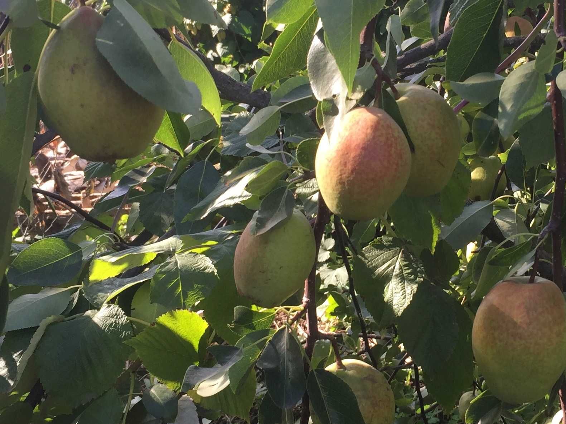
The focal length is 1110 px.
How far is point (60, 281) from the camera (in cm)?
83.7
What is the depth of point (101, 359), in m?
0.80
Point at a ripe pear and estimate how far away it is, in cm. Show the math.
Location: (91, 93)
Endpoints: (56, 30), (126, 157)
Size in the image = √((126 − 56)² + (157 − 30)²) = 145 px
Actual size ≈ 7.6 cm
Depth = focal length × actual size / size in the image = 1110 × 7.6 / 145 = 58.2 cm
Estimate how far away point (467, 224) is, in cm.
84.3
